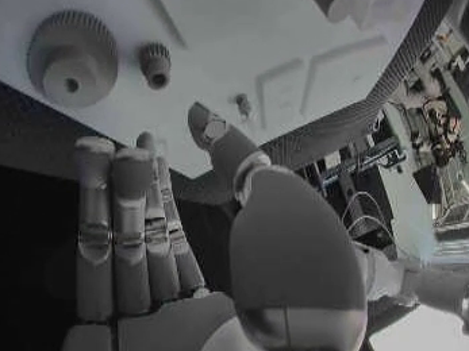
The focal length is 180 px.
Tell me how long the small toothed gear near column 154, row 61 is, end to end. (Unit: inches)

1.1 in

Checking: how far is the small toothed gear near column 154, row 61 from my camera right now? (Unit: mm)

103 mm

